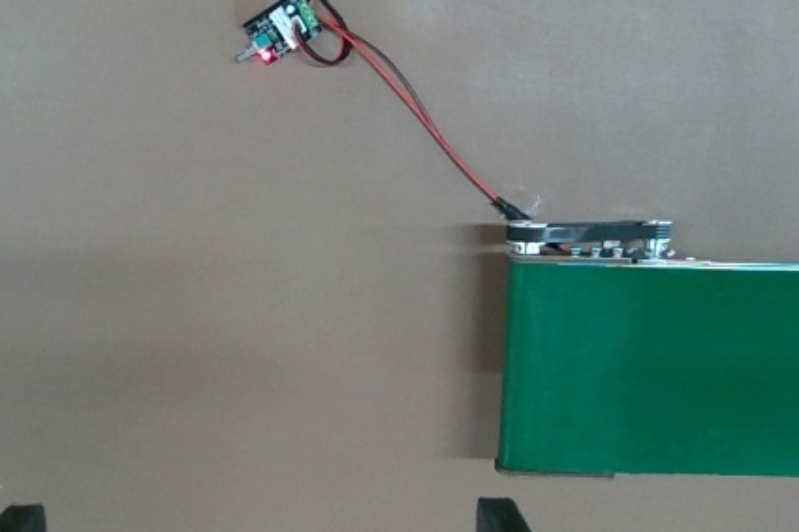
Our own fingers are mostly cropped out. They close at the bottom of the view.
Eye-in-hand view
would 200 mm of forward travel leave the gripper short of the small circuit board at (281, 31)
=> yes
How far does the hand need to go straight ahead to be even with the long dark-green conveyor belt at (702, 367)?
=> The long dark-green conveyor belt at (702, 367) is 328 mm ahead.
For alignment with the long dark-green conveyor belt at (702, 367), would you move the gripper left or right?
=> Hmm, right.
How much should the hand move up or down, in its own frame, to line up with the small circuit board at (281, 31)?
=> It's 185 mm up.
